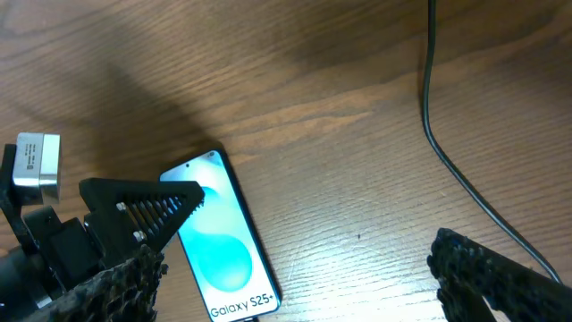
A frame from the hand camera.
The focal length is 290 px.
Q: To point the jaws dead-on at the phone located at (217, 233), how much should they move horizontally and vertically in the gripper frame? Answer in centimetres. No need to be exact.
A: It's 6cm to the left and 10cm down.
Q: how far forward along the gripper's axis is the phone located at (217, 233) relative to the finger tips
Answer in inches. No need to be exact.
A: 6in from the fingertips.
